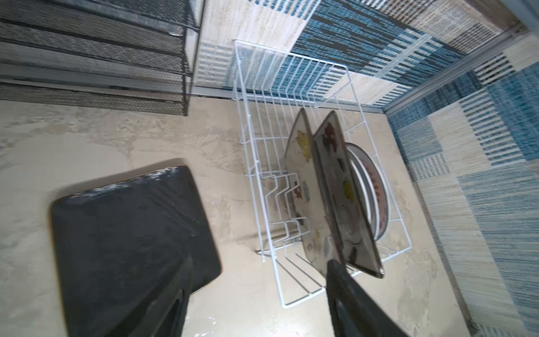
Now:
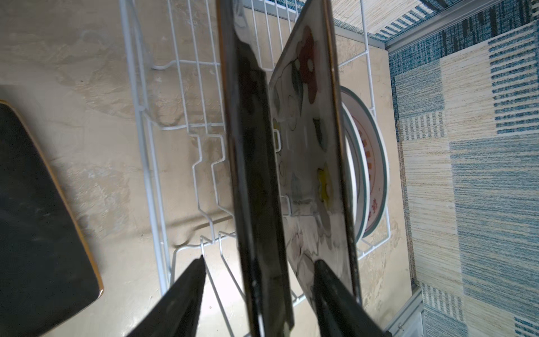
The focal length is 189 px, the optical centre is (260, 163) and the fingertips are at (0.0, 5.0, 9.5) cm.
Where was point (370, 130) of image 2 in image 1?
[371, 165]
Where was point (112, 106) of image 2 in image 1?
[221, 164]
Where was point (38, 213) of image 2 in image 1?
[193, 220]
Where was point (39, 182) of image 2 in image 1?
[195, 204]
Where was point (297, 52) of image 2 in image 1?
[325, 131]
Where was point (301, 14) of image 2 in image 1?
[325, 119]
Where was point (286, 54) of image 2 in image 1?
[319, 131]
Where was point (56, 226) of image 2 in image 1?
[201, 228]
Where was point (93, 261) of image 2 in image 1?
[217, 251]
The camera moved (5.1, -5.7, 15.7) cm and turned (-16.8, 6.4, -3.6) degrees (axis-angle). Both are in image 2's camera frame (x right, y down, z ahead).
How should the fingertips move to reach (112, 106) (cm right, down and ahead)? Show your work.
Match in image 1: (221, 164)
Lens distortion: small
With the camera's turn undone = (221, 164) rotated by (16.8, -6.4, 3.6) degrees = (198, 103)
Shift in x = 198 - 112 = 86 px
Pixels from centre = 198 - 260 = -62 px
Depth = (focal length * move right - pixels from centre * move ahead) / shift = (189 * 5.1 - (-62) * 15.7) / 86 = (963.9 - (-973.4)) / 86 = 1937.3 / 86 = 22.5 cm
Right of the camera ~ -17.7 cm
Down from the camera ~ -6.5 cm
From the fingertips = (right, down, depth) - fingertips = (-17.7, -6.5, 22.5) - (0.0, 5.0, 9.5) = (-17.7, -11.5, 13.0) cm
If I closed now, would that point be between the fingertips? no
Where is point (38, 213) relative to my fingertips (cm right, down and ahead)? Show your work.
Match in image 1: (193, 220)
Lens distortion: small
With the camera's turn undone = (193, 220) rotated by (16.8, -6.4, 3.6) degrees = (170, 159)
Shift in x = 170 - 38 = 132 px
Pixels from centre = 170 - 260 = -90 px
Depth = (focal length * move right - pixels from centre * move ahead) / shift = (189 * 5.1 - (-90) * 15.7) / 132 = (963.9 - (-1413)) / 132 = 2376.9 / 132 = 18.0 cm
Right of the camera ~ -21.3 cm
Down from the camera ~ 4.4 cm
From the fingertips = (right, down, depth) - fingertips = (-21.3, 4.4, 18.0) - (0.0, 5.0, 9.5) = (-21.3, -0.6, 8.5) cm
If I closed now, would that point be between the fingertips? no
